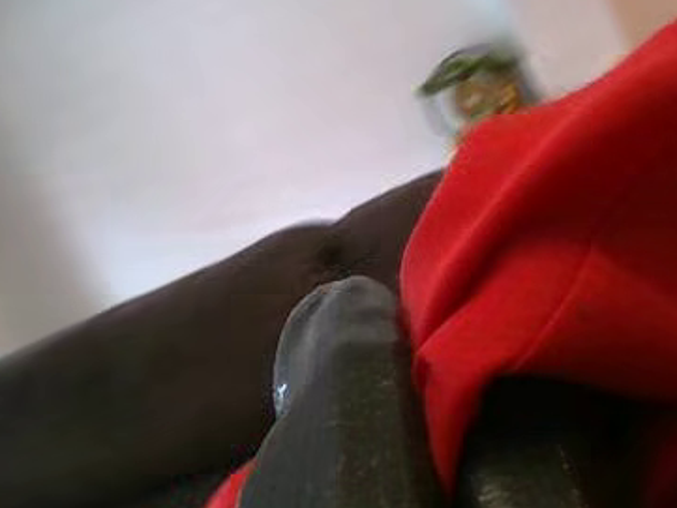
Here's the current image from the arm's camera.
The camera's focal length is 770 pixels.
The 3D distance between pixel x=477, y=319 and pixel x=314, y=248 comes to 80.3 centimetres.
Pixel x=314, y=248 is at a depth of 86.4 centimetres.
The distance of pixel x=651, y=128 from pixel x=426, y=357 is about 2.6 centimetres.
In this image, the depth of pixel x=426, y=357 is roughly 6.2 centimetres.
